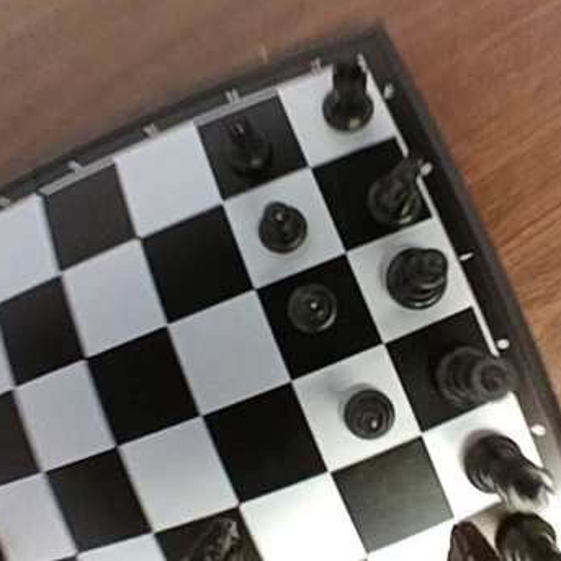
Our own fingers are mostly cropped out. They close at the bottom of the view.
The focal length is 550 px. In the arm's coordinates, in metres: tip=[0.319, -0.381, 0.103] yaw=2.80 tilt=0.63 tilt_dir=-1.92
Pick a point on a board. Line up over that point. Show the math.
Board: at (136, 394)
Spot straight below the gripper: (344, 478)
Offset right in the image ≈ -0.068 m
Offset up in the image ≈ 0.025 m
Image right, in the arm's axes = (cos(yaw), sin(yaw)) = (cos(2.80), sin(2.80)) = (-0.942, 0.335)
Image up, in the arm's axes = (-sin(yaw), cos(yaw)) = (-0.335, -0.942)
Move = offset right × image right + offset up × image up = -0.068 × (-0.942, 0.335) + 0.025 × (-0.335, -0.942) = (0.056, -0.046) m
Goal = tip + move = (0.319, -0.381) + (0.056, -0.046) = (0.375, -0.427) m
Distance to move = √(0.056² + (-0.046)²) = 0.072 m
Lined up already (within 0.02 m)? 0.072 ≥ 0.02, so no
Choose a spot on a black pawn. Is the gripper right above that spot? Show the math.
Black pawn: at (416, 275)
Spot straight below the gripper: (344, 478)
Offset right in the image ≈ 0.022 m
Offset up in the image ≈ 0.063 m
Image right, in the arm's axes = (cos(yaw), sin(yaw)) = (cos(2.80), sin(2.80)) = (-0.942, 0.335)
Image up, in the arm's axes = (-sin(yaw), cos(yaw)) = (-0.335, -0.942)
Move = offset right × image right + offset up × image up = 0.022 × (-0.942, 0.335) + 0.063 × (-0.335, -0.942) = (-0.042, -0.052) m
Goal = tip + move = (0.319, -0.381) + (-0.042, -0.052) = (0.277, -0.433) m
Distance to move = √((-0.042)² + (-0.052)²) = 0.067 m
Lined up (within 0.02 m)? 0.067 ≥ 0.02, so no
